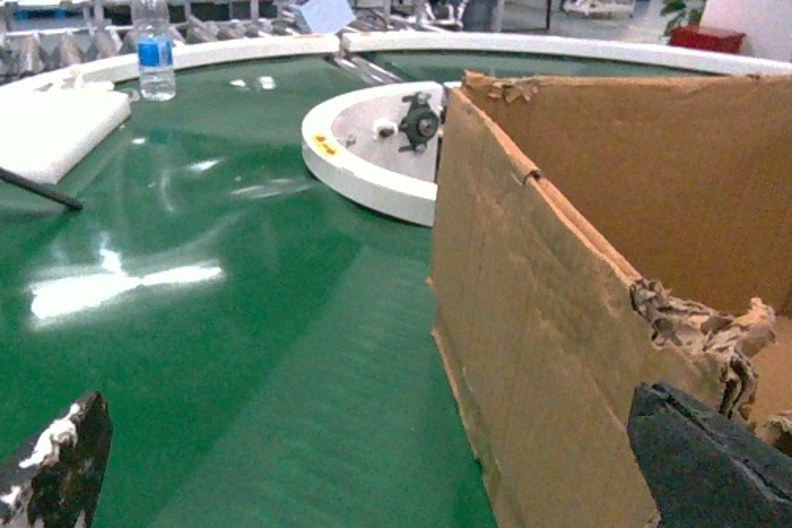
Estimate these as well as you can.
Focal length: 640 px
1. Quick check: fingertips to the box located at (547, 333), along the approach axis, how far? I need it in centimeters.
13.6 cm along the approach axis.
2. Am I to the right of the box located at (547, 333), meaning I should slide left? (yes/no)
no
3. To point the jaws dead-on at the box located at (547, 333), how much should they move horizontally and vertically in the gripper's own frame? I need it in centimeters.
It's 8.4 cm to the right and 8.5 cm down.
